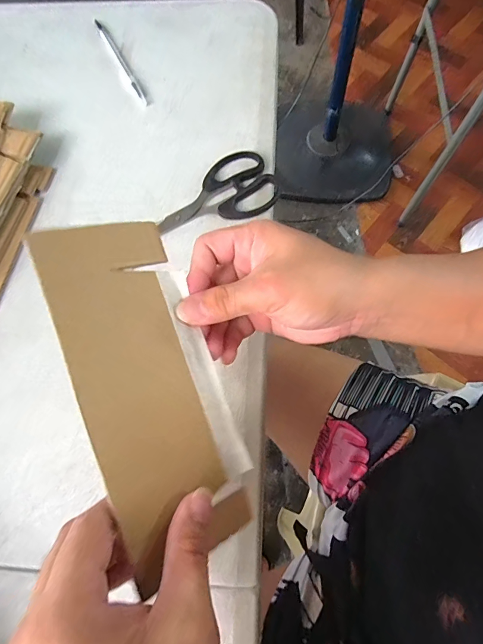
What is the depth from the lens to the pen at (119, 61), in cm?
41.3
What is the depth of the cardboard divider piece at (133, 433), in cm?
20.0
